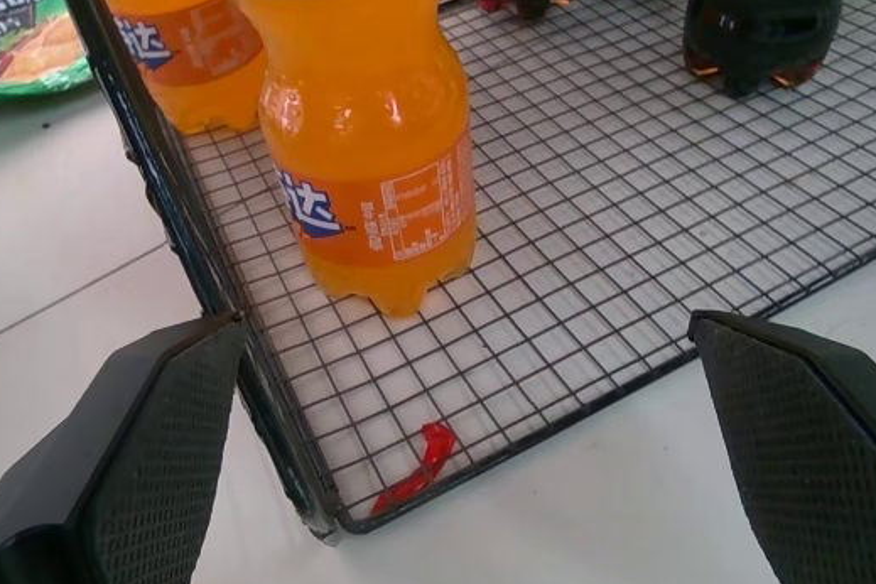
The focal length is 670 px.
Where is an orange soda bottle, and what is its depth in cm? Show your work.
Location: (365, 115)
Edges: (260, 97), (466, 75)
Span in pixels = √((466 − 260)² + (97 − 75)²) = 207 px
True span ≈ 5.9 cm
Depth = focal length × true span ÷ span in pixels = 670 × 5.9 ÷ 207 = 19.1 cm
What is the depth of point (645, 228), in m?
0.248
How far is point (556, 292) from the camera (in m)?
0.233
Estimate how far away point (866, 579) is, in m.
0.064
